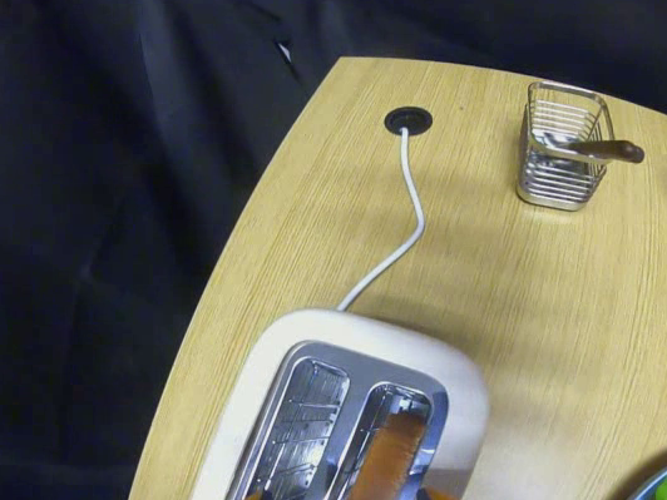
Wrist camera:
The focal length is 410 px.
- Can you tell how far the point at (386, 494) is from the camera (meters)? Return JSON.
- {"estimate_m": 0.149}
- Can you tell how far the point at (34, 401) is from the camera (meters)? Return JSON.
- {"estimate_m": 0.452}
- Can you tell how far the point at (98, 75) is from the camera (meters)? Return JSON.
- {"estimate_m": 0.544}
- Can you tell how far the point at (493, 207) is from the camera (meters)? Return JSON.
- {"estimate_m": 0.392}
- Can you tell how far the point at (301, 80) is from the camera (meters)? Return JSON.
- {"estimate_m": 0.820}
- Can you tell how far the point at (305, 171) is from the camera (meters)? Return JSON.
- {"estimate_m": 0.480}
